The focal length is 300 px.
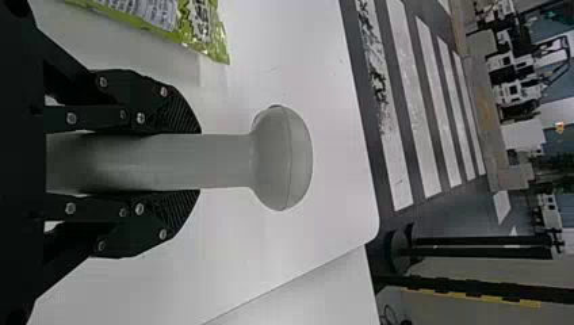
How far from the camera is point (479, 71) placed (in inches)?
248.67

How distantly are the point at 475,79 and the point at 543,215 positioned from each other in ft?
30.712

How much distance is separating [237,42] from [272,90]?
0.235 feet

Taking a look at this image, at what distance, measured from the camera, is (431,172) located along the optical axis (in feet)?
10.227

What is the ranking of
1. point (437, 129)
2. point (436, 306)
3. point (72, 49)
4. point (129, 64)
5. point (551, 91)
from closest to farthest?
point (72, 49)
point (129, 64)
point (436, 306)
point (437, 129)
point (551, 91)

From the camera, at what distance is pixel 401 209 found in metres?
2.419

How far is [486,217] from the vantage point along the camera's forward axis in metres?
4.835

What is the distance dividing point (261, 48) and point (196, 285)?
0.953ft

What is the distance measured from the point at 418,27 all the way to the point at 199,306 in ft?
14.210

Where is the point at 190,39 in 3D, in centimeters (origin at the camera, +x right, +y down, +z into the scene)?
(-9.2, -11.0, 26.4)

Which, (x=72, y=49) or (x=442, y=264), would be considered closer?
(x=72, y=49)

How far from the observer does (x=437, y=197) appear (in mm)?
3156

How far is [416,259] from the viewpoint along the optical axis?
2435 millimetres

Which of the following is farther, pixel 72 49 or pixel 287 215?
pixel 287 215

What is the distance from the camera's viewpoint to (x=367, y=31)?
2.536 meters

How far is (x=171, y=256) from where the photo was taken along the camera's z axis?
10.10 inches

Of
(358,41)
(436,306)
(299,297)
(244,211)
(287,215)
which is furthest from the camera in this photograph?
(358,41)

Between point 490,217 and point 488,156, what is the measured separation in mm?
1194

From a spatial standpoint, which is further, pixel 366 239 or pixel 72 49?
pixel 366 239

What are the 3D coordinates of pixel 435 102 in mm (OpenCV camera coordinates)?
(1812, -745, 3695)

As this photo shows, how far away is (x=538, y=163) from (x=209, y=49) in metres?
15.452

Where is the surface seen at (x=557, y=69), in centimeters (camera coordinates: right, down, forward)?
(966.3, -333.5, 1063.1)

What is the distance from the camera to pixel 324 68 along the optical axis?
1.598 feet
